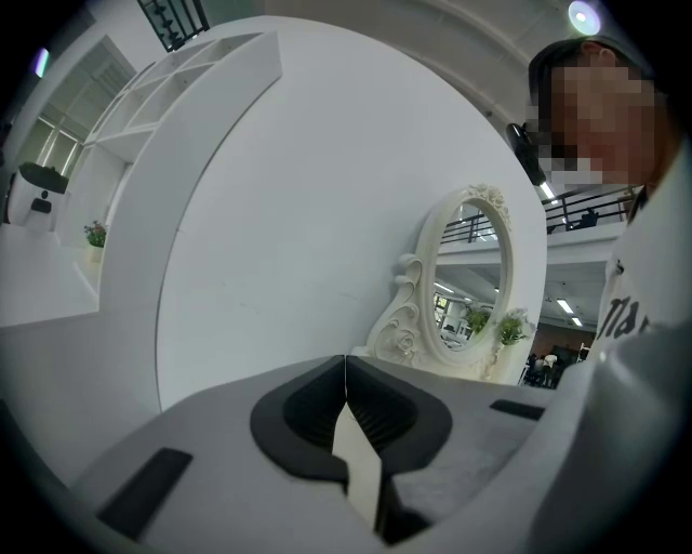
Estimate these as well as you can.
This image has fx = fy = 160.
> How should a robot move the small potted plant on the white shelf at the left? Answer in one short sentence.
Grip it gently by the pot rather than the leaves, and keep it upright.
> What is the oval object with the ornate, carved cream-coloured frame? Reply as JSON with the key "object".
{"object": "mirror"}
> What's the distance to pixel 220,194 from the camera position? Reply in plain English.
That's 44.6 centimeters.
> Give the depth of pixel 278,214 relative to the camera. Reply in plain English.
It's 46.9 centimeters away.
> the white curved wall @ 270,216 further than 21 centimeters from cam
Answer yes or no.
yes
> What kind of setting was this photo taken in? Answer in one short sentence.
It was taken indoors, in a large room with white furniture and an upper level with railings.
